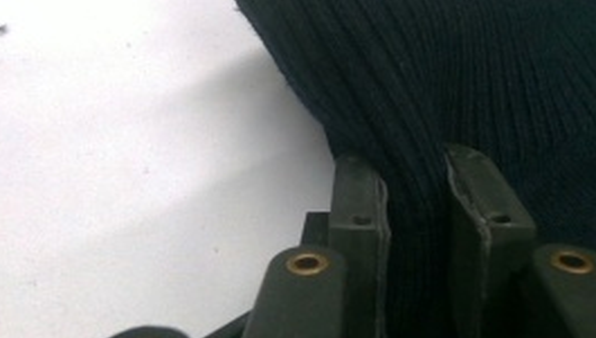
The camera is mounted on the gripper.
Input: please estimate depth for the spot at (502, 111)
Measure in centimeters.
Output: 10.6
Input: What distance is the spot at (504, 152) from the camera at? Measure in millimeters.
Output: 102
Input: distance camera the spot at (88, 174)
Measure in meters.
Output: 0.112
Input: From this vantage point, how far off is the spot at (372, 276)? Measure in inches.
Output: 2.9
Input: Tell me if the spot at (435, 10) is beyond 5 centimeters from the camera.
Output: yes
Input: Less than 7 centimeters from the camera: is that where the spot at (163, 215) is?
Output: no
